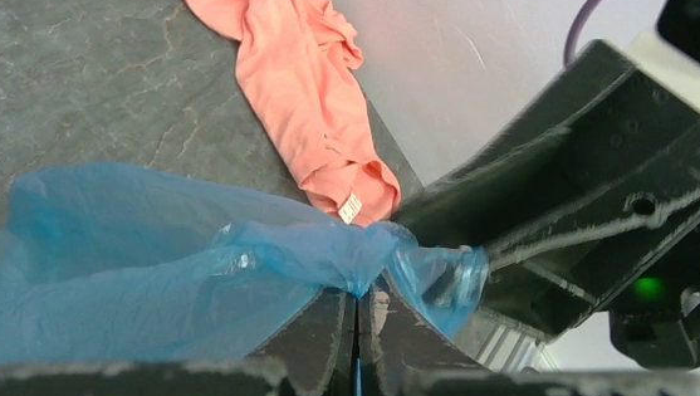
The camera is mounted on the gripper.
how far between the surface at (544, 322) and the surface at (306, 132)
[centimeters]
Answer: 47.1 centimeters
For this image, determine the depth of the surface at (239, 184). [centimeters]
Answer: I'd say 60.0 centimeters.
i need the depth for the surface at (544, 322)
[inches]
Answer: Maybe 8.3 inches.
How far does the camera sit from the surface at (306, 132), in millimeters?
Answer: I'd say 647 millimeters.
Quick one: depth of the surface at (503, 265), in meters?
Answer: That's 0.171 meters.
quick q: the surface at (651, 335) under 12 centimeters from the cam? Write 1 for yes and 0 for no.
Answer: 0
